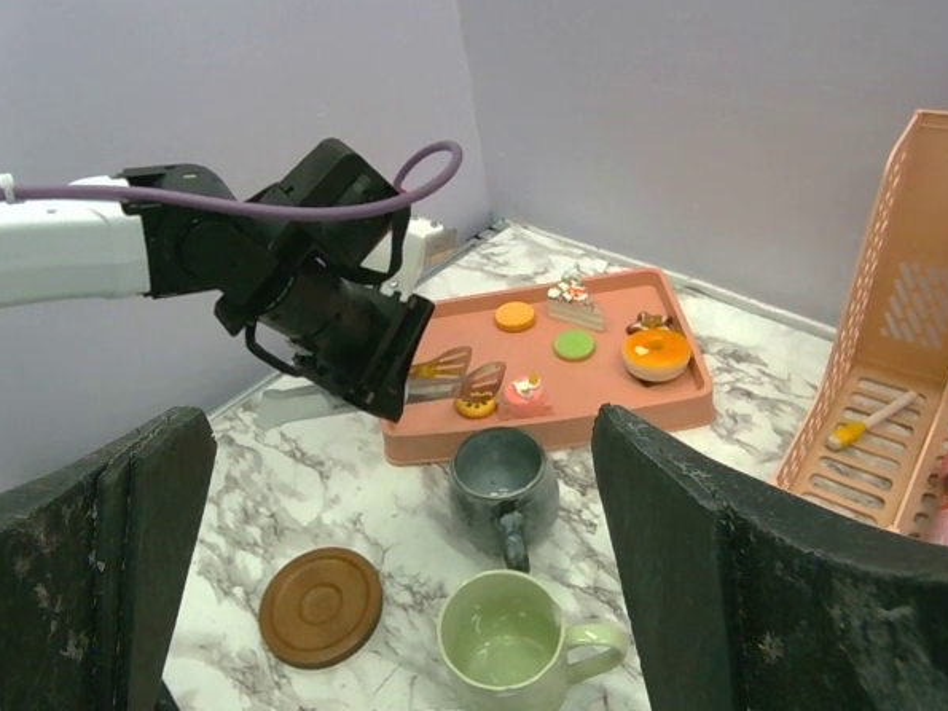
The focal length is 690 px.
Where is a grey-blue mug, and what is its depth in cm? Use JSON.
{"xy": [505, 488], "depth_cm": 58.5}
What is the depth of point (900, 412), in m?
0.643
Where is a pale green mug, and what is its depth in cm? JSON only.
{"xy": [510, 640], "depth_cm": 52.3}
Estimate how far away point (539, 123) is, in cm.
91.7
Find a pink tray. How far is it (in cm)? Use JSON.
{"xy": [595, 383], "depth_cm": 73.1}
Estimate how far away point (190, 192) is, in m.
0.386
